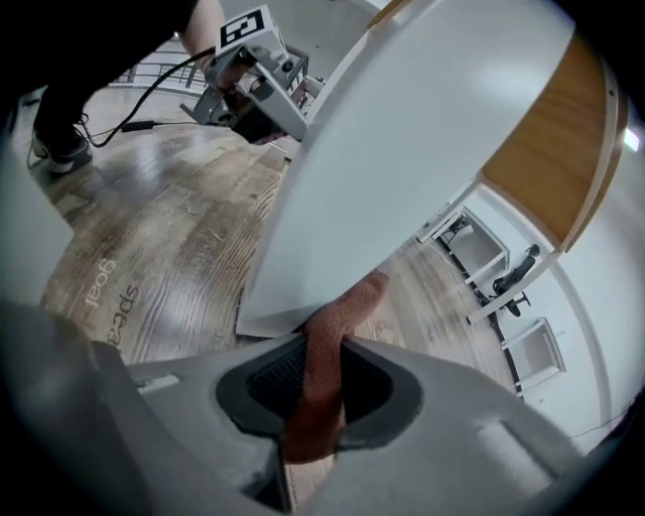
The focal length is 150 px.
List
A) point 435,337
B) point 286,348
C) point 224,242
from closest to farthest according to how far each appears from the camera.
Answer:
point 286,348 < point 224,242 < point 435,337

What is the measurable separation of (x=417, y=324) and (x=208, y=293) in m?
0.439

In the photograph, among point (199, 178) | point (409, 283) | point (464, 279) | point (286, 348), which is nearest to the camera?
point (286, 348)

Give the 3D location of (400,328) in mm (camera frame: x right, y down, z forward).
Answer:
(164, 146, 293)

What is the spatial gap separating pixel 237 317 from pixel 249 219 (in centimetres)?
18.6

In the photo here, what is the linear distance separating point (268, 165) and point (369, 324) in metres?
0.572

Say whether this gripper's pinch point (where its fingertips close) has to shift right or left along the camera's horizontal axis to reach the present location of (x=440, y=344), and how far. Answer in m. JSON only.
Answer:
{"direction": "right", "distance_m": 0.343}

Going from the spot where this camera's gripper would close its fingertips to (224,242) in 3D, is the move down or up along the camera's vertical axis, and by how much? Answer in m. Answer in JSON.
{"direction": "up", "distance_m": 0.080}

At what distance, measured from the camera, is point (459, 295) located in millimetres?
891

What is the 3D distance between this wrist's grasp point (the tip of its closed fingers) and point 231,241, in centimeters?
19.4

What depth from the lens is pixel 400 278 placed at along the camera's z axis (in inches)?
17.74

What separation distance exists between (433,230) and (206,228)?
4.431ft

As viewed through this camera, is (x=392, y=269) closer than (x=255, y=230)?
No

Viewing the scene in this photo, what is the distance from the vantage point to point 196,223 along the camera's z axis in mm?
195

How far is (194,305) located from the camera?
13.4 centimetres

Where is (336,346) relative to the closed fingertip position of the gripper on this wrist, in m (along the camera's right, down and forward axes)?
(0.015, 0.005, -0.012)

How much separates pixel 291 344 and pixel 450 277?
151.0 centimetres

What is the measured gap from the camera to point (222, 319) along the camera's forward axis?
0.471ft

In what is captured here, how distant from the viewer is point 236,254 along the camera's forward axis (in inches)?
8.14

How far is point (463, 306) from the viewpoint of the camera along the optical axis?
2.573ft

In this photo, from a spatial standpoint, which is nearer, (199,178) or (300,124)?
(300,124)

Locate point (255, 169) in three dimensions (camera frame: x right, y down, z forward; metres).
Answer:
(-0.212, -0.278, 0.404)

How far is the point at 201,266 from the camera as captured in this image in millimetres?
165

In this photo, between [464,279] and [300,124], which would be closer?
[300,124]

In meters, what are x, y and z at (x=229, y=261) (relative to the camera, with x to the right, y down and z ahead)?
(-0.134, 0.002, 0.194)

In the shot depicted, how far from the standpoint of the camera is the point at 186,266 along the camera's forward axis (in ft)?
0.502

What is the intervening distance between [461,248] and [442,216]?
2.269m
